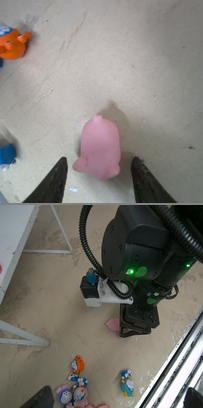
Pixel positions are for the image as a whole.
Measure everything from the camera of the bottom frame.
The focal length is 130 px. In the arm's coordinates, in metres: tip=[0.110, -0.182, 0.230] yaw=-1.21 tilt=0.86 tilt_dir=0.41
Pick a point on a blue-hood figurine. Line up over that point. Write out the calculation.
Blue-hood figurine: at (127, 384)
Spot straight below the gripper: (124, 384)
Offset right in the image ~ 0.007 m
Offset up in the image ~ 0.001 m
Image right, in the arm's axes = (cos(yaw), sin(yaw)) = (cos(-1.21), sin(-1.21)) = (0.353, -0.936)
Image up, in the arm's axes = (-sin(yaw), cos(yaw)) = (0.936, 0.353)
Move = offset right * image right + offset up * image up = 0.007 * (0.353, -0.936) + 0.001 * (0.936, 0.353) = (0.003, -0.006) m
New position = tip + move = (0.110, -0.182) + (0.003, -0.006) = (0.113, -0.188) m
Distance to move = sqrt(0.003**2 + (-0.006)**2) = 0.007 m
Lined up to begin with (within 0.02 m)? 0.007 < 0.02, so yes
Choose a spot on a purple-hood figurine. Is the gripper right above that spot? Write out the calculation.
Purple-hood figurine: at (64, 395)
Spot straight below the gripper: (124, 384)
Offset right in the image ~ -0.122 m
Offset up in the image ~ -0.018 m
Image right, in the arm's axes = (cos(yaw), sin(yaw)) = (cos(-1.21), sin(-1.21)) = (0.353, -0.936)
Image up, in the arm's axes = (-sin(yaw), cos(yaw)) = (0.936, 0.353)
Move = offset right * image right + offset up * image up = -0.122 * (0.353, -0.936) + (-0.018) * (0.936, 0.353) = (-0.060, 0.108) m
New position = tip + move = (0.110, -0.182) + (-0.060, 0.108) = (0.050, -0.074) m
Distance to move = sqrt((-0.060)**2 + 0.108**2) = 0.124 m
Lined up (within 0.02 m)? 0.124 >= 0.02, so no
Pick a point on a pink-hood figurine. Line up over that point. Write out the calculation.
Pink-hood figurine: at (79, 394)
Spot straight below the gripper: (124, 384)
Offset right in the image ~ -0.093 m
Offset up in the image ~ -0.016 m
Image right, in the arm's axes = (cos(yaw), sin(yaw)) = (cos(-1.21), sin(-1.21)) = (0.353, -0.936)
Image up, in the arm's axes = (-sin(yaw), cos(yaw)) = (0.936, 0.353)
Move = offset right * image right + offset up * image up = -0.093 * (0.353, -0.936) + (-0.016) * (0.936, 0.353) = (-0.048, 0.081) m
New position = tip + move = (0.110, -0.182) + (-0.048, 0.081) = (0.062, -0.101) m
Distance to move = sqrt((-0.048)**2 + 0.081**2) = 0.094 m
Lined up to begin with (within 0.02 m)? 0.094 >= 0.02, so no
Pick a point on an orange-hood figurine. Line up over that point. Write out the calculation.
Orange-hood figurine: at (77, 367)
Spot straight below the gripper: (124, 384)
Offset right in the image ~ -0.102 m
Offset up in the image ~ 0.034 m
Image right, in the arm's axes = (cos(yaw), sin(yaw)) = (cos(-1.21), sin(-1.21)) = (0.353, -0.936)
Image up, in the arm's axes = (-sin(yaw), cos(yaw)) = (0.936, 0.353)
Move = offset right * image right + offset up * image up = -0.102 * (0.353, -0.936) + 0.034 * (0.936, 0.353) = (-0.004, 0.107) m
New position = tip + move = (0.110, -0.182) + (-0.004, 0.107) = (0.106, -0.075) m
Distance to move = sqrt((-0.004)**2 + 0.107**2) = 0.107 m
Lined up to begin with (within 0.02 m)? 0.107 >= 0.02, so no
